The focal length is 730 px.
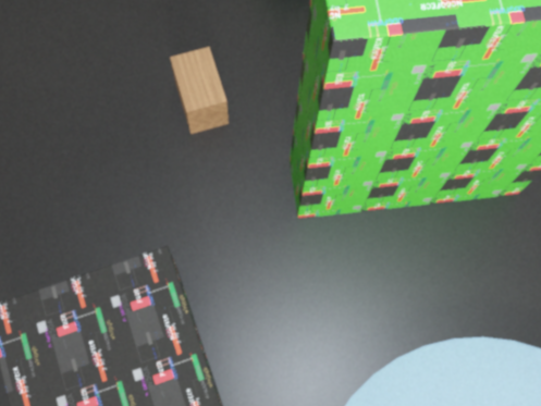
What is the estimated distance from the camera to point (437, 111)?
432 mm

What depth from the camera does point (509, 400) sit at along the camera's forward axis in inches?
22.05

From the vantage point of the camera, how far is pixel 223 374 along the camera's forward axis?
0.568 m

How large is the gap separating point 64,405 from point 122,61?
31.0cm

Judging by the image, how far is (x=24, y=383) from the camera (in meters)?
0.489

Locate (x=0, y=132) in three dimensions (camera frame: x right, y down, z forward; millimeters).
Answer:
(-233, -61, 627)

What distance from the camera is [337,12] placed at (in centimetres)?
34.3

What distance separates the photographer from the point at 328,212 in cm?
60.3

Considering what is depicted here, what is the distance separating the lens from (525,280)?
59.8 cm

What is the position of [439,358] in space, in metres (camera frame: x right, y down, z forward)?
(0.129, 0.119, 0.560)

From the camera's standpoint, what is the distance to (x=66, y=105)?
63.7 cm

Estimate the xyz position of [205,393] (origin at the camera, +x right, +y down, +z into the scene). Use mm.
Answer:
(-44, 128, 490)

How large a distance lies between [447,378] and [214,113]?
280mm

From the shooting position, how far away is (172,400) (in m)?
0.488
